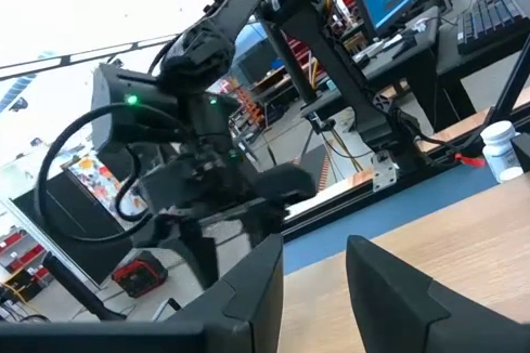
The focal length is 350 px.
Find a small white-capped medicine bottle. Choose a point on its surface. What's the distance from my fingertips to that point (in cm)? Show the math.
Where the fingertips would meet: pixel (316, 249), depth ~ 11.0 cm
Small white-capped medicine bottle: pixel (499, 134), depth ~ 47.1 cm
Forward = object depth - fingertip depth = 47.1 - 11.0 = 36.1 cm
Right of the fingertips ~ 28.1 cm
Down from the fingertips ~ -9.2 cm
Total distance = sqrt(forward**2 + right**2 + down**2) = sqrt(36.1**2 + 28.1**2 + (-9.2)**2) = 46.7 cm
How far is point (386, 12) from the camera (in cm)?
94.1
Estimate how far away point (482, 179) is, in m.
0.548
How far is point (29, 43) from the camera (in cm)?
317.6
